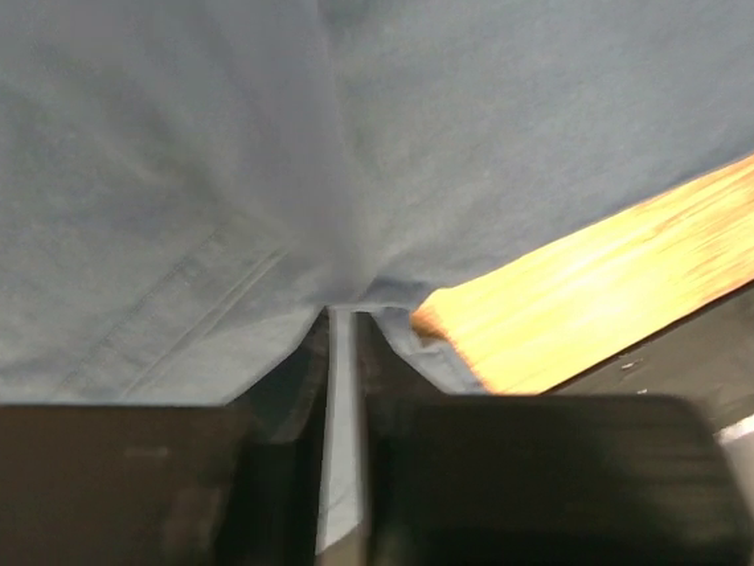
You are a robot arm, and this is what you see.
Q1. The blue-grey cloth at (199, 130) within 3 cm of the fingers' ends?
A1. no

